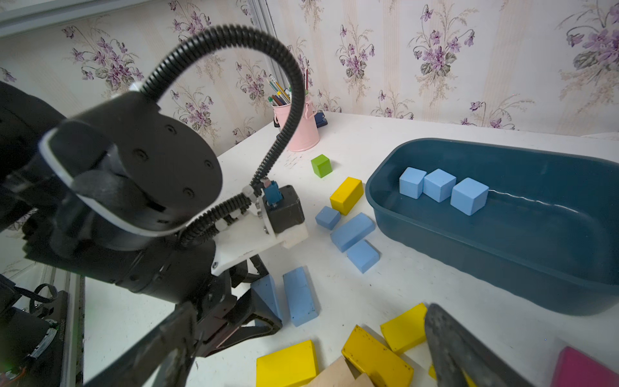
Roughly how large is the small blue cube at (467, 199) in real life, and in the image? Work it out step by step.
Actual span ≈ 4.3 cm
Edges: (462, 211), (476, 181)
Span in pixels = √((476 - 462)² + (211 - 181)²) = 33 px
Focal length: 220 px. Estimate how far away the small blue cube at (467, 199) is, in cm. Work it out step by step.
Distance = focal length · actual span / span in pixels = 220 · 4.3 / 33 = 28.7 cm
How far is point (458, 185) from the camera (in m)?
0.303
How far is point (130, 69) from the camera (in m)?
0.542
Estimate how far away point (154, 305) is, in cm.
33.0
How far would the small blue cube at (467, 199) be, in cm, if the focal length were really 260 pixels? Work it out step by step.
Distance = focal length · actual span / span in pixels = 260 · 4.3 / 33 = 33.9 cm
